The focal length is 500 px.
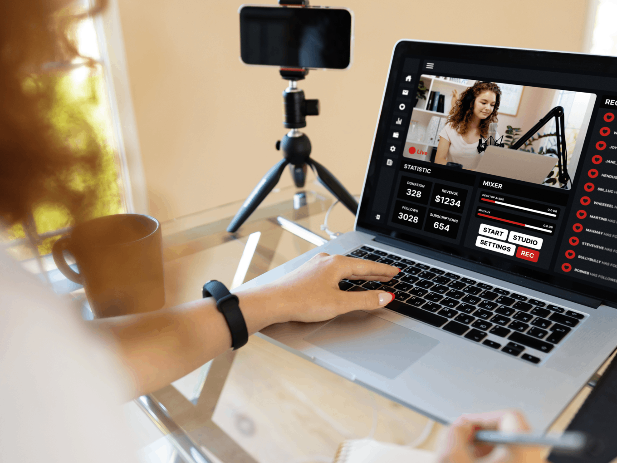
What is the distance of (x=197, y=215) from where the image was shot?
108 centimetres

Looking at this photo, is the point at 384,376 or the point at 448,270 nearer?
the point at 384,376

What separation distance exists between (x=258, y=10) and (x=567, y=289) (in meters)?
0.73

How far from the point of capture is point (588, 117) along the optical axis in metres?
0.63

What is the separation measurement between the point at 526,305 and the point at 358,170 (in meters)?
1.58

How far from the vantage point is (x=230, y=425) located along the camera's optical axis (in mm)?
625

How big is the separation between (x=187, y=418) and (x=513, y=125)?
578 millimetres

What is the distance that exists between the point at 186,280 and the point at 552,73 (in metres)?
0.63

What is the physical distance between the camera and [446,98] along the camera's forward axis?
746 millimetres

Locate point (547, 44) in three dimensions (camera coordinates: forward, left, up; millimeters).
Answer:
(2596, -1275, 998)

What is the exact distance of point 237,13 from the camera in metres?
1.51

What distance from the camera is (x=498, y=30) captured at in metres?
2.32

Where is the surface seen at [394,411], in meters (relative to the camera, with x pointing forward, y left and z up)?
(0.66, -0.11, -0.24)

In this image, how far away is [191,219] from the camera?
1.06 meters

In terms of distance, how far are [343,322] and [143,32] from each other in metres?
0.75

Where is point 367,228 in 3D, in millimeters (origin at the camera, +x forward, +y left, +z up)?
(840, -100, 6)

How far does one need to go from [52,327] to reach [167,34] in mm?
1253

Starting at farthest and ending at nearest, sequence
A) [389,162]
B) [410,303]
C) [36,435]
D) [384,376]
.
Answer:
1. [389,162]
2. [410,303]
3. [384,376]
4. [36,435]

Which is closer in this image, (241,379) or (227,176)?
(241,379)

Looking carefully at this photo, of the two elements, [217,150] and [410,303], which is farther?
[217,150]

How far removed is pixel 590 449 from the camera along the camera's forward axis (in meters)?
0.25

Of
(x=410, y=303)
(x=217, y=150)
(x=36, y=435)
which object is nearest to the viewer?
(x=36, y=435)

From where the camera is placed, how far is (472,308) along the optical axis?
2.08 ft
